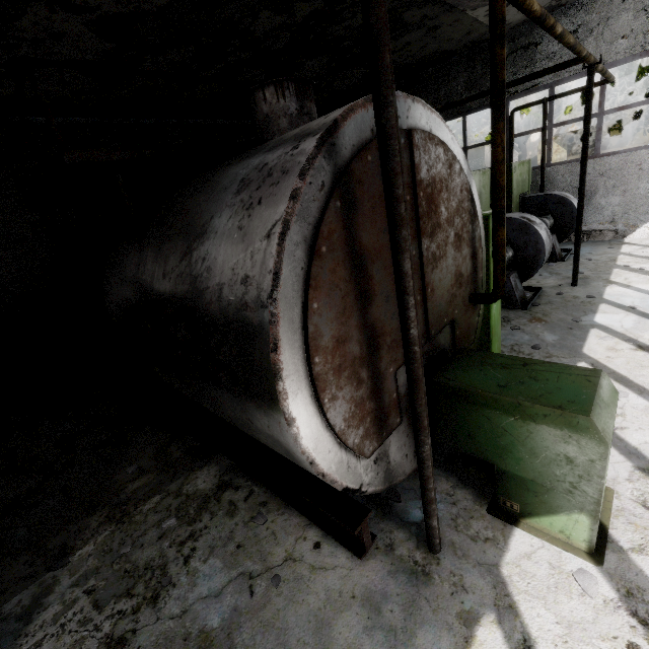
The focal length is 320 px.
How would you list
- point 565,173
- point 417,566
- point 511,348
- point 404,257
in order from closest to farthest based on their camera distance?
point 404,257, point 417,566, point 511,348, point 565,173

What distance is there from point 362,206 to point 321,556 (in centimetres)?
313

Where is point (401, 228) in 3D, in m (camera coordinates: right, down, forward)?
(0.44, -0.56, 1.88)

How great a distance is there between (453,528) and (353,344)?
6.96 feet

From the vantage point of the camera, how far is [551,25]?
391 cm

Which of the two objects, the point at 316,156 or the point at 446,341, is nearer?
the point at 316,156

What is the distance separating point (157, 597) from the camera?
300 centimetres

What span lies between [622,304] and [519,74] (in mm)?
8997

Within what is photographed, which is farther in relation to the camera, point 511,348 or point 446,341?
point 511,348

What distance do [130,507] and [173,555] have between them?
1141 millimetres

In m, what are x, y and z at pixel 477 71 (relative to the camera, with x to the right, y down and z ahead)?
(5.40, -8.95, 11.48)

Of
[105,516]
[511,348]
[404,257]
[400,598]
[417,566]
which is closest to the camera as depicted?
[404,257]

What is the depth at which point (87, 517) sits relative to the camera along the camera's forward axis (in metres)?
4.06

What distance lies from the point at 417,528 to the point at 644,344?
4.90 m

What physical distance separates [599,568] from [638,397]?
8.55ft

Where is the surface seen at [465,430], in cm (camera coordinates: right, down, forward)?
(131, 98, 300)

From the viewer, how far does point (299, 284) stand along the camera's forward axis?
2.04 m

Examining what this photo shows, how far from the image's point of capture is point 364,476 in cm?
282

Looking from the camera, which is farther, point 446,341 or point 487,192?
point 487,192

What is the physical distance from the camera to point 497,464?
291 centimetres

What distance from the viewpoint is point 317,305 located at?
2.12 meters

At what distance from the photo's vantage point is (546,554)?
106 inches

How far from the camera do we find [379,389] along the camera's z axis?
109 inches
